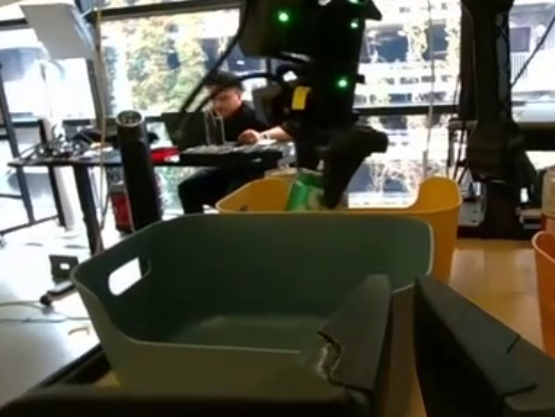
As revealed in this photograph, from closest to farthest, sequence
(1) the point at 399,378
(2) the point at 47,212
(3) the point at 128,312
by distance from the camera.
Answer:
(1) the point at 399,378
(3) the point at 128,312
(2) the point at 47,212

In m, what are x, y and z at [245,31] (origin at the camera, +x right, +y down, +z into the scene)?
(-0.029, -0.171, 0.467)

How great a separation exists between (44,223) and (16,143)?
0.69 metres

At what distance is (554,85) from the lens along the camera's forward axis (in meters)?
2.91

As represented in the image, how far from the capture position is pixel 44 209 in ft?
13.97

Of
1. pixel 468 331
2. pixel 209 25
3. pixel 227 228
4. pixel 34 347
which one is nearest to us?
pixel 468 331

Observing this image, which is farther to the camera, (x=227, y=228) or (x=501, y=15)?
(x=501, y=15)

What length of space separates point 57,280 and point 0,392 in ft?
4.36

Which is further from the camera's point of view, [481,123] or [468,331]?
[481,123]

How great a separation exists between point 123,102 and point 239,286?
3.72 metres

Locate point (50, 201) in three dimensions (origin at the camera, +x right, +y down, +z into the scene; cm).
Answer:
(-186.6, -5.2, 422.6)

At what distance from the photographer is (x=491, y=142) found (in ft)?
2.17

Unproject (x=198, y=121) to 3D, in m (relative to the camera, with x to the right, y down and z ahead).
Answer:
(-0.451, -0.513, 2.902)

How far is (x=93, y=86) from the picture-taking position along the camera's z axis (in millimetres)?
3882

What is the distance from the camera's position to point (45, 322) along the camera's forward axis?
2.83 metres

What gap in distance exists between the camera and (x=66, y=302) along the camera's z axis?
3079 mm

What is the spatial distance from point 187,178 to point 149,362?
269.4cm

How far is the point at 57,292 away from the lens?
3.24 metres

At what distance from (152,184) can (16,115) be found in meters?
2.41

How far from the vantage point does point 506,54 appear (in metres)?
0.62

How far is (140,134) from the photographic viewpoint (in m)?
2.35

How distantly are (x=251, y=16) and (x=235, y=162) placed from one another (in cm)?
191.4

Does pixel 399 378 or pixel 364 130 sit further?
pixel 364 130
